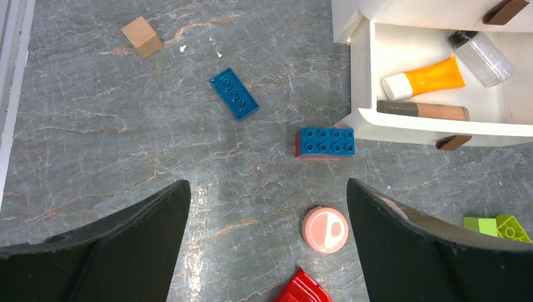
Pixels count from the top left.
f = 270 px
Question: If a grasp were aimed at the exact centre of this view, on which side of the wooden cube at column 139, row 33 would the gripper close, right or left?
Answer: Right

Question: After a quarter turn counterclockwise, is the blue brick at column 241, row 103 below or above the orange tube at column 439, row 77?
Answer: Below

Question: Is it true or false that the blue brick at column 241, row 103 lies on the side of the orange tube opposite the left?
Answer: False

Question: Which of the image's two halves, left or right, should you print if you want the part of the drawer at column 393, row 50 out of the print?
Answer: Left

